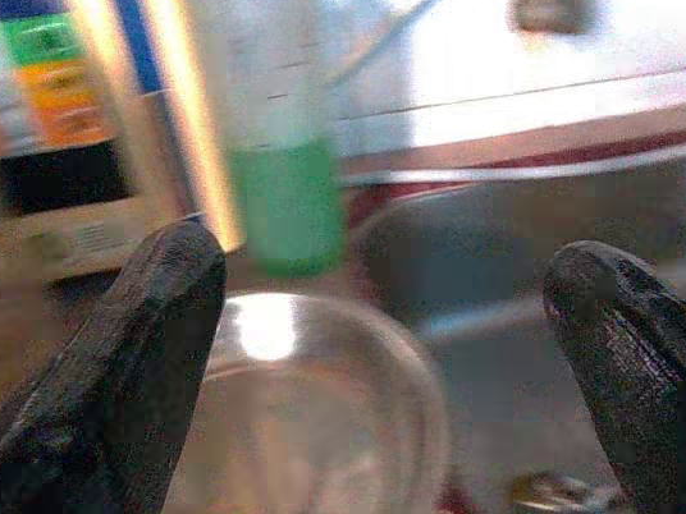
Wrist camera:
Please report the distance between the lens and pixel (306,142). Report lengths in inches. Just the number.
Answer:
11.0
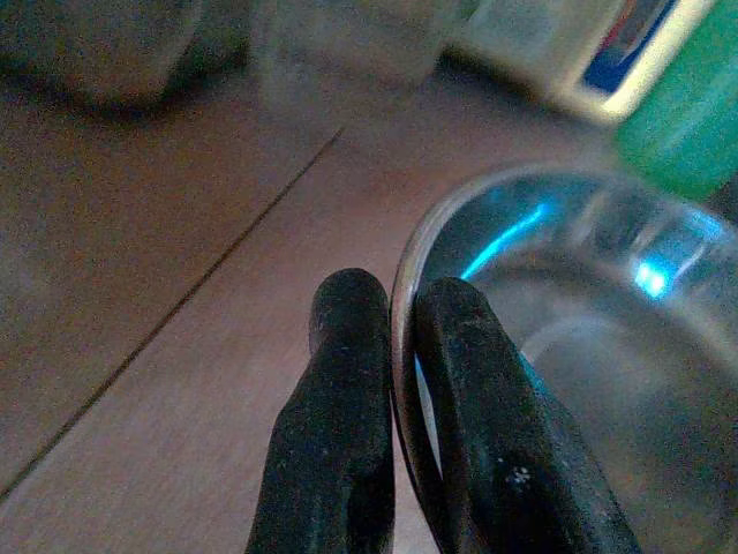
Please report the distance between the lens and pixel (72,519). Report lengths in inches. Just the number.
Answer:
3.8
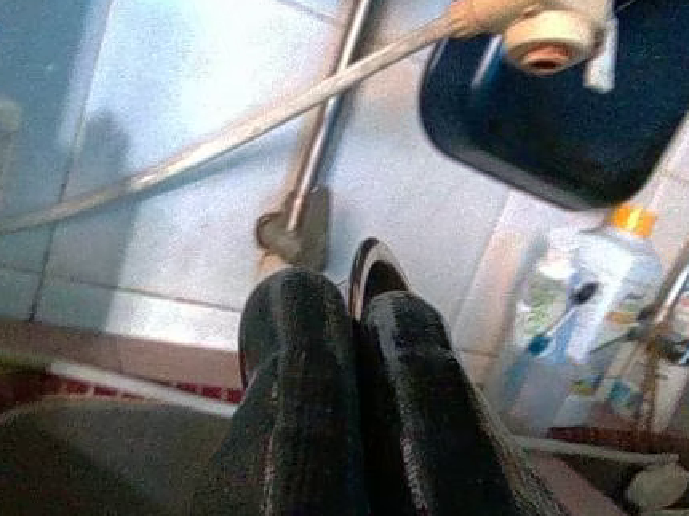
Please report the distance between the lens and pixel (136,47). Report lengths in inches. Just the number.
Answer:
16.7
